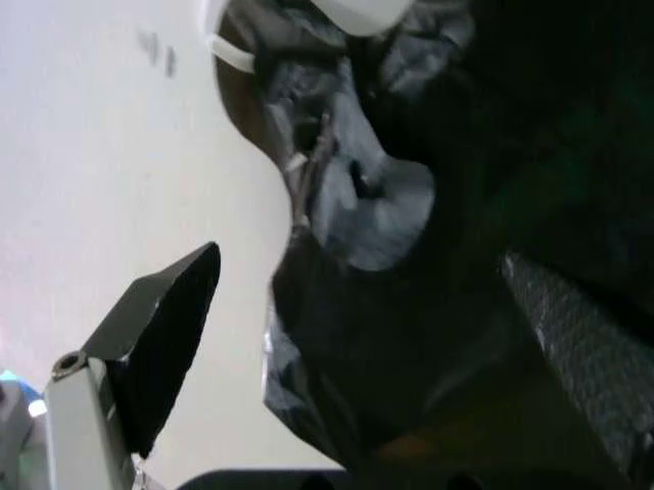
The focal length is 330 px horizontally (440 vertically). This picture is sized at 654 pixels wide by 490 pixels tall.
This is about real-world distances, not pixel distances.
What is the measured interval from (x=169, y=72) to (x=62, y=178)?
0.561 ft

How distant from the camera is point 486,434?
0.17 metres

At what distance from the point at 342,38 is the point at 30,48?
244 millimetres

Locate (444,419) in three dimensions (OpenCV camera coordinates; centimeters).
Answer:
(6.5, 6.8, 17.6)

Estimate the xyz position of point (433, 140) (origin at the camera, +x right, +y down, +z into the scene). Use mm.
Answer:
(46, -33, 137)

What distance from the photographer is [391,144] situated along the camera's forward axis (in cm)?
14.1

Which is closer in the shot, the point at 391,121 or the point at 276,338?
the point at 391,121

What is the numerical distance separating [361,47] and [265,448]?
363mm

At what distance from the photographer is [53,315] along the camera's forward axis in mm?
448

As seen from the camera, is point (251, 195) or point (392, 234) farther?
point (251, 195)

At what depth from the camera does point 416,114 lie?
0.445 feet

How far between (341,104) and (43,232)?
0.38m

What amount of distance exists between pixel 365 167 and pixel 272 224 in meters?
0.10

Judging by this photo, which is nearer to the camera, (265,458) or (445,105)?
(445,105)

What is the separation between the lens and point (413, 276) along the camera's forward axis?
153 mm

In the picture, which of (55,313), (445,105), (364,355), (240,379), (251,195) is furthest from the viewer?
(55,313)

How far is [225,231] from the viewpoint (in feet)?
0.82

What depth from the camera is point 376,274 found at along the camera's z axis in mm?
154

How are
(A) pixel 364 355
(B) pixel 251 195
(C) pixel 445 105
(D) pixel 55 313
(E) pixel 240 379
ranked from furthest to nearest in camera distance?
(D) pixel 55 313 > (E) pixel 240 379 > (B) pixel 251 195 > (A) pixel 364 355 > (C) pixel 445 105

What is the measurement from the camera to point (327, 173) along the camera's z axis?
0.15 m

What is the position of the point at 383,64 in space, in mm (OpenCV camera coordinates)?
(25, -57, 136)

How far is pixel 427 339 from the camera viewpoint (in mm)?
161
